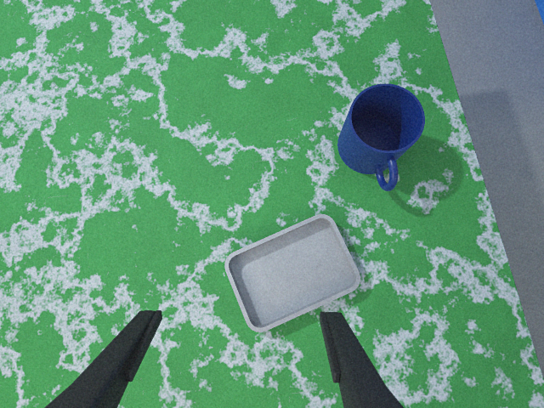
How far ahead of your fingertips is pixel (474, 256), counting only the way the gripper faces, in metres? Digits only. 0.278
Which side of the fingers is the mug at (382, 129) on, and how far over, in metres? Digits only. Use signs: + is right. +0.178
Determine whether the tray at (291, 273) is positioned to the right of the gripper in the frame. yes
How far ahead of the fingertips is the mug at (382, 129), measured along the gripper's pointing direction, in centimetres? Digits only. 37.2
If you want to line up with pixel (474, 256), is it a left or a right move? right
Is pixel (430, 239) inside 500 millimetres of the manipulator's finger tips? yes
